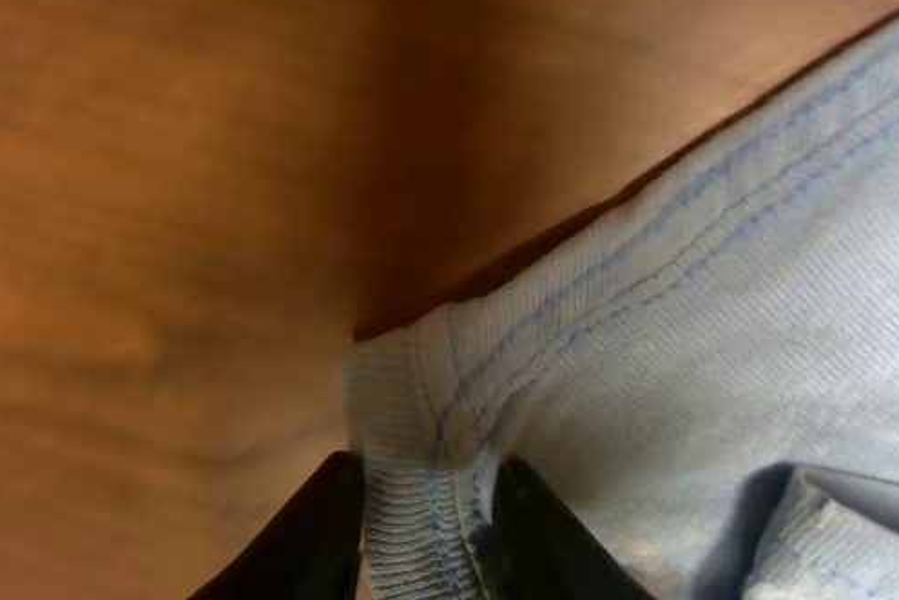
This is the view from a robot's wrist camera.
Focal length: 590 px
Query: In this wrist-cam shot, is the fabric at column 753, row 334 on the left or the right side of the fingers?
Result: Right!
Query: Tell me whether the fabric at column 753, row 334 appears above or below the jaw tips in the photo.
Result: Above
